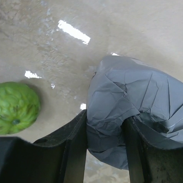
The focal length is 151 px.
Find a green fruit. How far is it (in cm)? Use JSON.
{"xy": [9, 108], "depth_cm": 18.3}
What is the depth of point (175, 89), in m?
0.134
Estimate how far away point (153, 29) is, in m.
0.224
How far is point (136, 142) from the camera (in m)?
0.078
